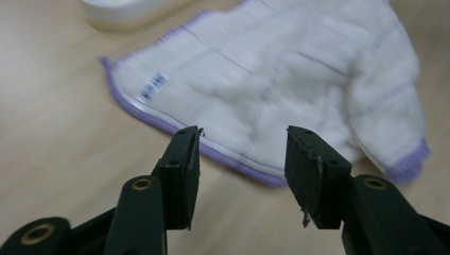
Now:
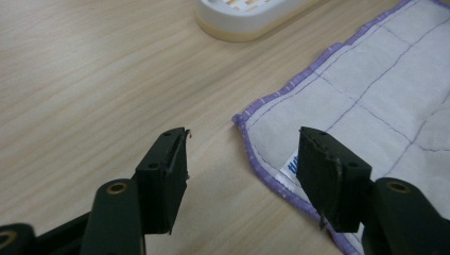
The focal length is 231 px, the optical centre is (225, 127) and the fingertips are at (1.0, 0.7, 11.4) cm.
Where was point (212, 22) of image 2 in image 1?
[96, 17]
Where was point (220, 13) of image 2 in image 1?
[99, 7]
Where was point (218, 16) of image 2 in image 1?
[96, 10]
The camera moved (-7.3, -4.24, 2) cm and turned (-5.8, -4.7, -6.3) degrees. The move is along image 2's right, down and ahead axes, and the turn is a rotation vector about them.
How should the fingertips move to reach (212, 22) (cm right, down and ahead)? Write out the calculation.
Match in image 1: (96, 17)
Lens distortion: small
Without the rotation = (96, 17) rotated by (5.8, 4.7, 6.3) degrees = (127, -21)
Parallax in x = 127 − 212 = -85 px
Pixels from centre = 127 − 225 = -98 px
Depth = (focal length × move right − pixels from centre × move ahead) / parallax = (231 × (-7.3) − (-98) × 2) / (-85) = (-1686.3 − (-196)) / (-85) = -1490.3 / (-85) = 17.5 cm
Right of the camera = (x − centre x) × depth / focal length = (212 − 225) × 17.5 / 231 = -1.0 cm
Down from the camera = (y − centre y) × depth / focal length = (22 − 127) × 17.5 / 231 = -8.0 cm
From the fingertips = (right, down, depth) − fingertips = (-1.0, -8.0, 17.5) − (1.0, 0.7, 11.4) = (-2.0, -8.7, 6.1) cm
Would the fingertips close on that exact spot? no
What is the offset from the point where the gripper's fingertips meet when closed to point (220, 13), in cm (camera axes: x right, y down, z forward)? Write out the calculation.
Match in image 1: (99, 7)
Lens distortion: small
Without the rotation = (99, 7) rotated by (5.8, 4.7, 6.3) degrees = (131, -32)
Parallax in x = 131 − 220 = -89 px
Pixels from centre = 131 − 225 = -94 px
Depth = (focal length × move right − pixels from centre × move ahead) / parallax = (231 × (-7.3) − (-94) × 2) / (-89) = (-1686.3 − (-188)) / (-89) = -1498.3 / (-89) = 16.8 cm
Right of the camera = (x − centre x) × depth / focal length = (220 − 225) × 16.8 / 231 = -0.4 cm
Down from the camera = (y − centre y) × depth / focal length = (13 − 127) × 16.8 / 231 = -8.3 cm
From the fingertips = (right, down, depth) − fingertips = (-0.4, -8.3, 16.8) − (1.0, 0.7, 11.4) = (-1.4, -9.0, 5.4) cm
Would the fingertips close on that exact spot? no
